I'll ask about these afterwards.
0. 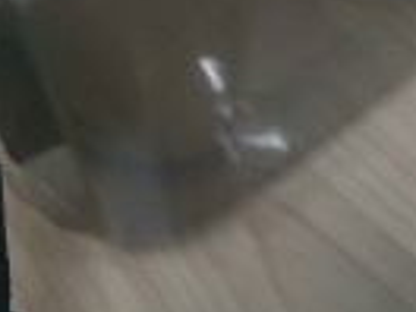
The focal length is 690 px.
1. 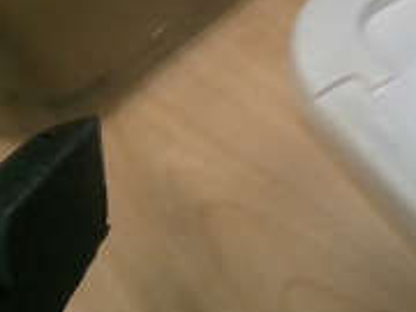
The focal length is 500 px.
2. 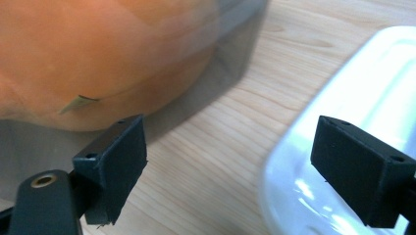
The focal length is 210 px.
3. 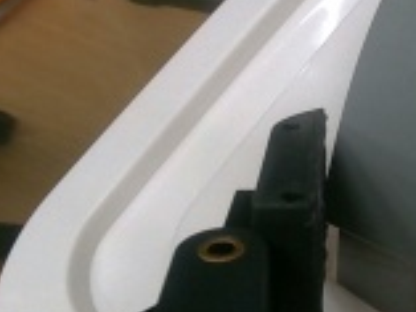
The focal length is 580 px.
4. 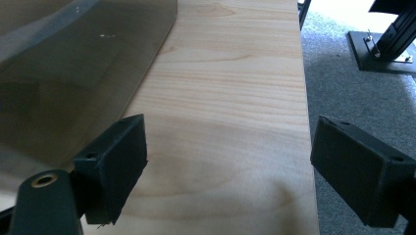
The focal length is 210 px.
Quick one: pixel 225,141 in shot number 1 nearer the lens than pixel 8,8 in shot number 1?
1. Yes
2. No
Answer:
1
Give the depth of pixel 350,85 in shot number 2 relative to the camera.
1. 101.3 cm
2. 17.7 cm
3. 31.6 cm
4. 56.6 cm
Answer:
2
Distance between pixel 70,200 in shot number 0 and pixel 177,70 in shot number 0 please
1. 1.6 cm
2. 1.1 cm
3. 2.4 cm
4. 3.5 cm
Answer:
4
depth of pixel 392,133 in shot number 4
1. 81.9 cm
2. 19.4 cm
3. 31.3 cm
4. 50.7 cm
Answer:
1
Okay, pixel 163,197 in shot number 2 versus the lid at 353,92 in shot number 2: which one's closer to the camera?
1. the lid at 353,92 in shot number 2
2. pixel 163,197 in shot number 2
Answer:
2
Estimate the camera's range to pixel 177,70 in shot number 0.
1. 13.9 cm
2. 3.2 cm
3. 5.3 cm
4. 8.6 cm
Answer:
1
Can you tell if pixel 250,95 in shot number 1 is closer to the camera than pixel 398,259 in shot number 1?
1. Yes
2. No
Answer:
2
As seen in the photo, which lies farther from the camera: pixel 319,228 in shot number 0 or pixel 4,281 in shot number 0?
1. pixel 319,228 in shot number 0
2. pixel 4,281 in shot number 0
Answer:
1
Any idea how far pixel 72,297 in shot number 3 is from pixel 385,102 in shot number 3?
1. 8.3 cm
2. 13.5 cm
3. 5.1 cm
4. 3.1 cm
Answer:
1
